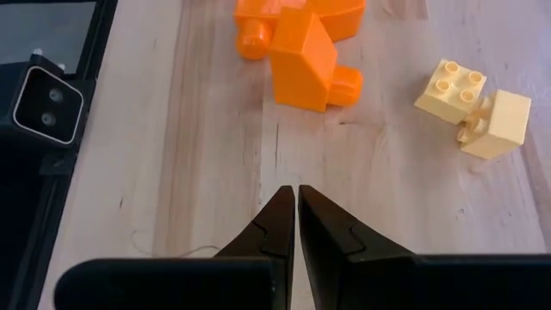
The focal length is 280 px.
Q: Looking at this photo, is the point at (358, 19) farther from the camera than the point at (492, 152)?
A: Yes
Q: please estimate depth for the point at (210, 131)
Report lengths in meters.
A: The camera is 0.210 metres from the point at (210, 131).
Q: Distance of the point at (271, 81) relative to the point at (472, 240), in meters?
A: It's about 0.174 metres.
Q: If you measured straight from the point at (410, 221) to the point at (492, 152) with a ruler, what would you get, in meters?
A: About 0.068 metres apart.
